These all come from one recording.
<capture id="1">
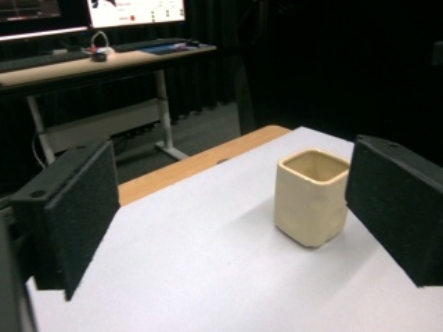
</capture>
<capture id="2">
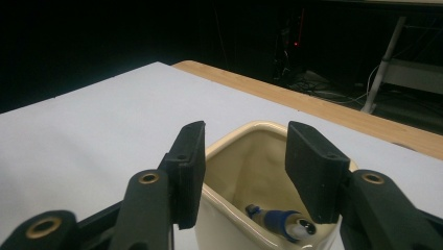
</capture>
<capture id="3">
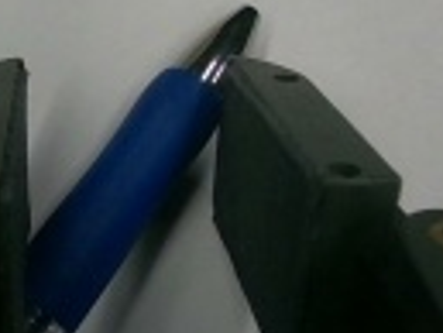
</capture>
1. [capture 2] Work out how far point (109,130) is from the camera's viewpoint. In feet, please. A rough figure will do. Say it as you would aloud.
One foot.
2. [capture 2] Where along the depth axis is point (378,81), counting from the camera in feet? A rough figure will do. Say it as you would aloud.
Four feet.
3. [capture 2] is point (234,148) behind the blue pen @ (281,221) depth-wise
Yes.
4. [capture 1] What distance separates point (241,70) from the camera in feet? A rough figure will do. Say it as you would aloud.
Five feet.
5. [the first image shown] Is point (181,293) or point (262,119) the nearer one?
Point (181,293).
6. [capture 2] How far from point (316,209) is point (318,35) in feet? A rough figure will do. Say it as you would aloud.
Six feet.
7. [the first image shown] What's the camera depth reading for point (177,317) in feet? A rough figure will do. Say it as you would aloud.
One foot.
